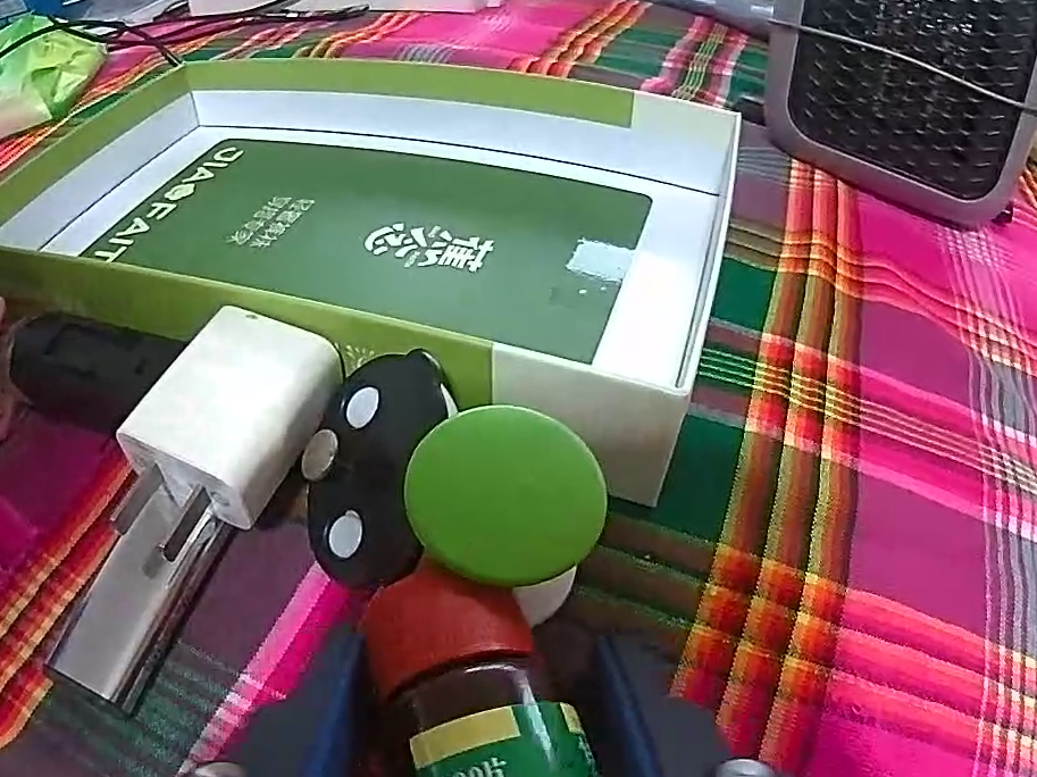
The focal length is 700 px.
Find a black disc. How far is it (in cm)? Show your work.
Position in the image: (365, 492)
Edges: (343, 584), (397, 354)
Size in pixels = √((397 − 343)² + (584 − 354)²) = 236 px
Physical size ≈ 4.6 cm
Depth = focal length × physical size / size in pixels = 700 × 4.6 / 236 = 13.6 cm
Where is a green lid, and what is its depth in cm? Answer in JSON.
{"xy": [507, 492], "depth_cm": 11.4}
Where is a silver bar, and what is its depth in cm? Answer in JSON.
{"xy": [138, 617], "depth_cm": 12.5}
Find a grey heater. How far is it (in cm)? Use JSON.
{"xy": [916, 60], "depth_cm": 18.7}
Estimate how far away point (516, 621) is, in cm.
10.5
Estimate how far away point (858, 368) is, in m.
0.176
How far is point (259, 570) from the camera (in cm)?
14.1
